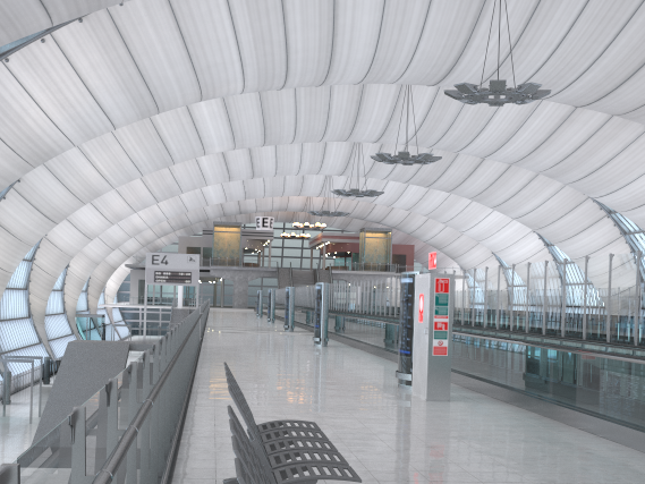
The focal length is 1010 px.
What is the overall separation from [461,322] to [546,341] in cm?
673

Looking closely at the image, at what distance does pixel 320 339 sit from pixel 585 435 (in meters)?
18.8

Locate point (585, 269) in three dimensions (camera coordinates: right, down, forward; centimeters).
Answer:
(414, 43, 1584)

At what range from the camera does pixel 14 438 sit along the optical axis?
4274 cm

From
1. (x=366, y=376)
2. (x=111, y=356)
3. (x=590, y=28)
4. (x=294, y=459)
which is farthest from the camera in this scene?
(x=590, y=28)

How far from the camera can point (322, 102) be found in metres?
59.9

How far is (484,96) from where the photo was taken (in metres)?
38.8

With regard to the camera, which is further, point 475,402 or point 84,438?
point 475,402

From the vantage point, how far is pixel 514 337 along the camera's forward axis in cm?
1860

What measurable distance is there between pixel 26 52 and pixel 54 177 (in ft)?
69.2

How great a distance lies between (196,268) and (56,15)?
8.06 meters

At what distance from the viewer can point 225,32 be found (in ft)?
135

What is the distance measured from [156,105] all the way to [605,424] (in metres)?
37.1

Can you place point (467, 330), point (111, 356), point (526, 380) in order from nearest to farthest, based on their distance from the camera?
point (526, 380), point (467, 330), point (111, 356)

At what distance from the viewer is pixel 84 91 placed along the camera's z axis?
1638 inches

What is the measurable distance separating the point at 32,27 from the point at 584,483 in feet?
79.9

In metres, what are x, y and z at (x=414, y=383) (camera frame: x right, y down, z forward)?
(1.38, 2.13, 15.04)

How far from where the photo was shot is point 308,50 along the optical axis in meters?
43.2

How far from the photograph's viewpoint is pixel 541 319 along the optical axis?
58.8 feet

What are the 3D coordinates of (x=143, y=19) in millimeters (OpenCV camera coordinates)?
(-6936, -8583, 39357)

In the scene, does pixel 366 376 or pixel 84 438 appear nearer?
pixel 84 438

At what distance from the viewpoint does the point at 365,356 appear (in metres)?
25.0

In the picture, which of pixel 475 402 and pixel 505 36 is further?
pixel 505 36
